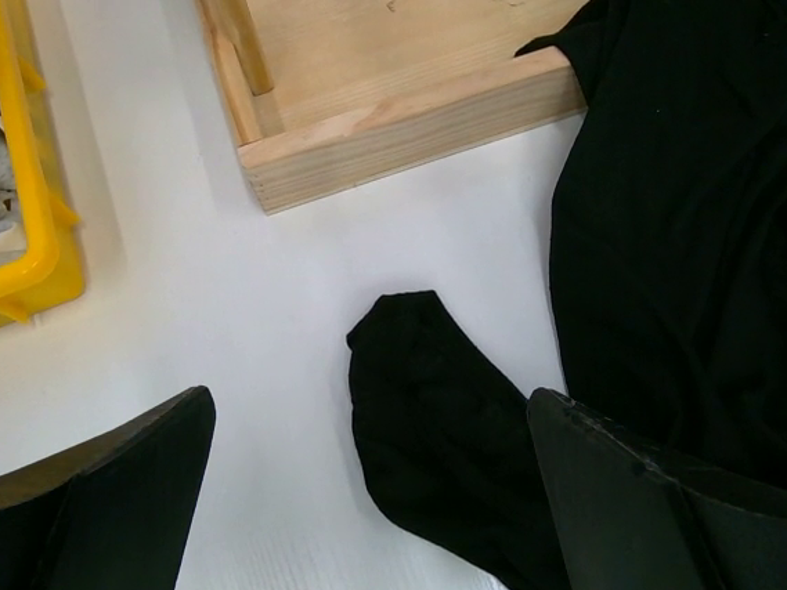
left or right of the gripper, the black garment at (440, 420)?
right
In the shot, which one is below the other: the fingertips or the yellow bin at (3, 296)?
the fingertips
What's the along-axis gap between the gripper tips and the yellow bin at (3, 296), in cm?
13.4 centimeters
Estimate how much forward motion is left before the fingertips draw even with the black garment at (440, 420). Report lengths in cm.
7.7 centimeters
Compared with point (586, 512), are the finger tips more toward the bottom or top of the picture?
top
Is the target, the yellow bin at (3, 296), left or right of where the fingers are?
left
